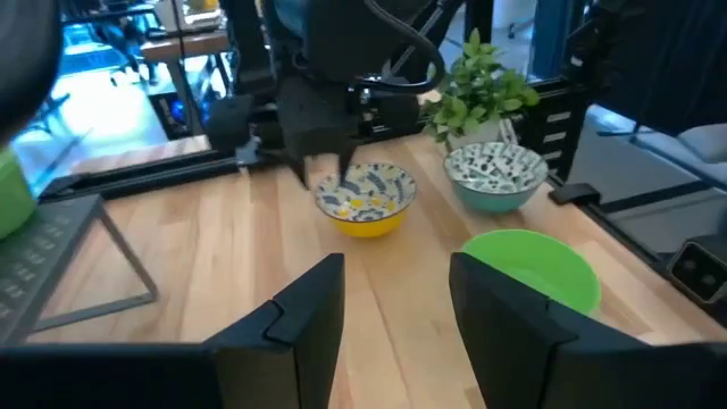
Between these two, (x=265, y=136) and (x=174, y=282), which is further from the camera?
(x=174, y=282)

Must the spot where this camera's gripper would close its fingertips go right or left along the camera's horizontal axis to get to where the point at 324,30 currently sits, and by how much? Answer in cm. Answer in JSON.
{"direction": "left", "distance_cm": 3.4}

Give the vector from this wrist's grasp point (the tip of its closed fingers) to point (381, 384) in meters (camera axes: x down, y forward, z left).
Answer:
(0.127, 0.193, -0.002)

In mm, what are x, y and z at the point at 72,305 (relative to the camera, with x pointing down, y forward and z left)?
(110, 412, 333)

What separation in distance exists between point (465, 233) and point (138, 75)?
14.183ft

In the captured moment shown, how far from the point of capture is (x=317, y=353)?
0.073 metres

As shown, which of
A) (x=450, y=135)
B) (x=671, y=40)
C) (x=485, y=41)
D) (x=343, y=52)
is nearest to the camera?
(x=343, y=52)

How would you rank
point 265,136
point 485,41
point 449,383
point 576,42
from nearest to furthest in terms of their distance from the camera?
point 449,383
point 265,136
point 485,41
point 576,42

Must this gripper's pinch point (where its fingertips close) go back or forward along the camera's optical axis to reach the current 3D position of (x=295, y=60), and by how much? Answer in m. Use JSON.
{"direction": "forward", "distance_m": 0.164}

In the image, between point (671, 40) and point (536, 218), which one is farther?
point (671, 40)

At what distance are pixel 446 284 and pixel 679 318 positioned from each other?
201 mm

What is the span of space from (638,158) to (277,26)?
2.170 m

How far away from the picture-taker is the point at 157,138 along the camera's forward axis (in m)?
2.831

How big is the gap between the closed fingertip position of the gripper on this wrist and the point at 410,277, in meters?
0.290

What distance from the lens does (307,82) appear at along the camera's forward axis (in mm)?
274

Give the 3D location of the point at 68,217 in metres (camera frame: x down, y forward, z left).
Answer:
(0.008, 0.310, 0.253)

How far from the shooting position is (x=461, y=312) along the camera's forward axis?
0.315ft

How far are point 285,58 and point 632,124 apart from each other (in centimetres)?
252.9

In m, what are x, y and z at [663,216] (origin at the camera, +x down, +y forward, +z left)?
(0.035, 1.517, -1.243)

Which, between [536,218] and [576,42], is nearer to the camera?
[536,218]

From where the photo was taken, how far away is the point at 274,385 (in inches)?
1.97

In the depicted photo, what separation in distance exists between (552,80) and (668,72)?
5.558 ft

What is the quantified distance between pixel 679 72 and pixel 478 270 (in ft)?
7.856

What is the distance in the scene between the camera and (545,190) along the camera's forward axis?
0.483 meters

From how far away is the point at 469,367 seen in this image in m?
0.306

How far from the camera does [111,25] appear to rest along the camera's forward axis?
3.447 meters

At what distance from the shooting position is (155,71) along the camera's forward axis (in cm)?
347.7
